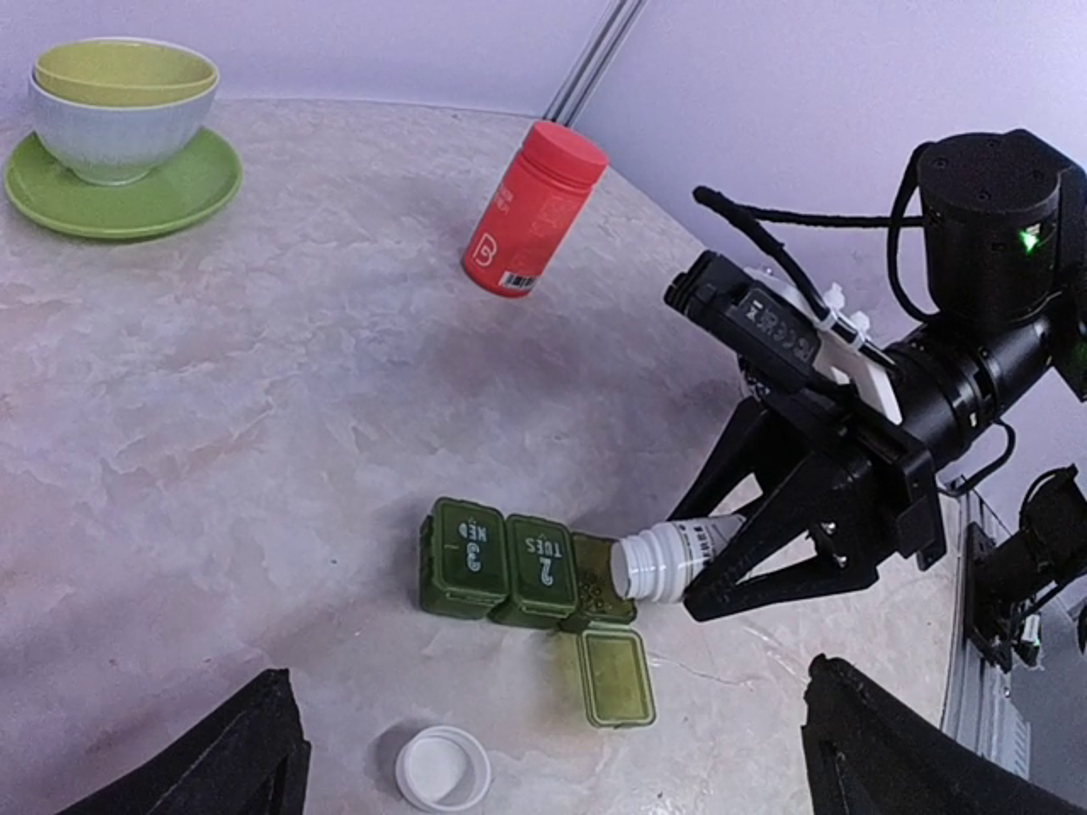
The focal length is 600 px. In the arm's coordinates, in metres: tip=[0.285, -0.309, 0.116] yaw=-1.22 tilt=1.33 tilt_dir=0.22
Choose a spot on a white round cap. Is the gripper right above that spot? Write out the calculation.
White round cap: pixel (444, 768)
Going straight down, the gripper lands at: (399, 797)
Gap right in the picture ≈ 0.016 m
Gap up in the picture ≈ 0.013 m
Picture right, in the arm's axes = (cos(yaw), sin(yaw)) = (cos(-1.22), sin(-1.22)) = (0.344, -0.939)
Picture up, in the arm's axes = (-sin(yaw), cos(yaw)) = (0.939, 0.344)
Move = gap right × picture right + gap up × picture up = 0.016 × (0.344, -0.939) + 0.013 × (0.939, 0.344) = (0.018, -0.011) m
New position = tip + move = (0.285, -0.309) + (0.018, -0.011) = (0.303, -0.320) m
Length of the move = √(0.018² + (-0.011)²) = 0.021 m
Lined up (within 0.02 m)? 0.021 ≥ 0.02, so no
